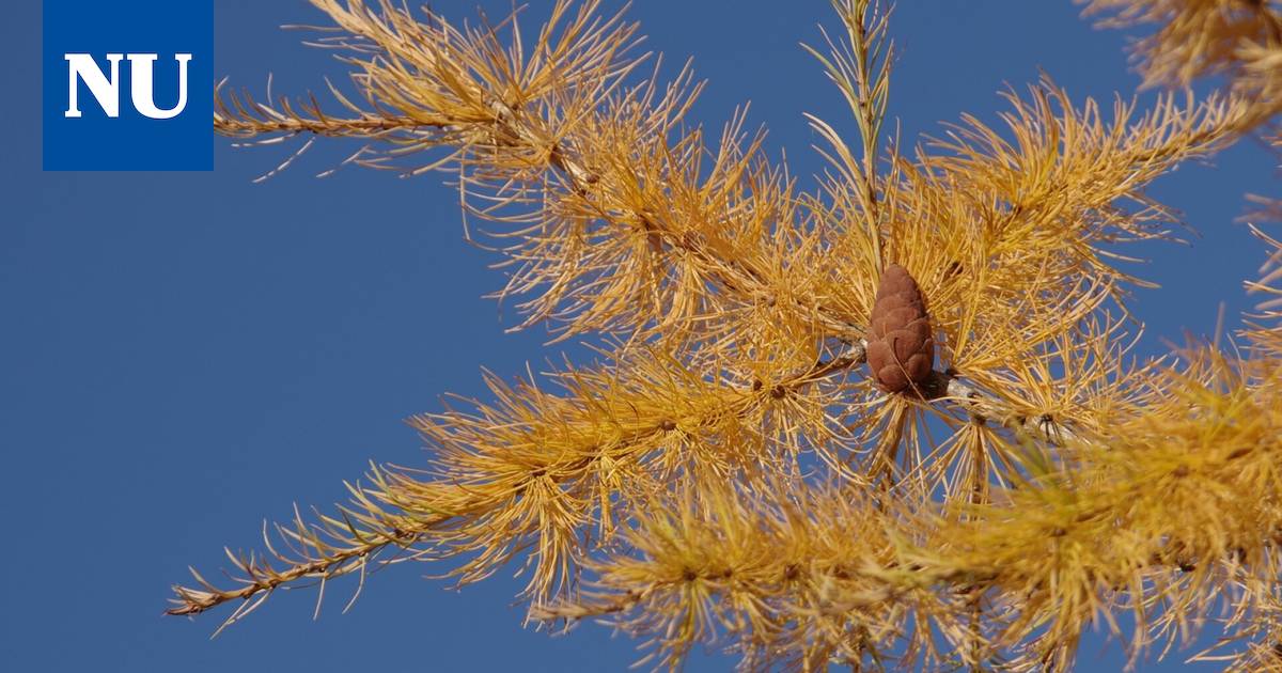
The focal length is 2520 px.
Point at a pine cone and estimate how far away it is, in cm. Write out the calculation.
Position in the image: (900, 333)
Edge pixels: (897, 264), (902, 391)
Size in pixels = √((902 − 897)² + (391 − 264)²) = 127 px
Actual size ≈ 3.4 cm
Distance = focal length × actual size ÷ size in pixels = 2520 × 3.4 ÷ 127 = 67.5 cm
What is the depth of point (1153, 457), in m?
0.569
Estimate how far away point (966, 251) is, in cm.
70.7
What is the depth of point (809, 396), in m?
0.703
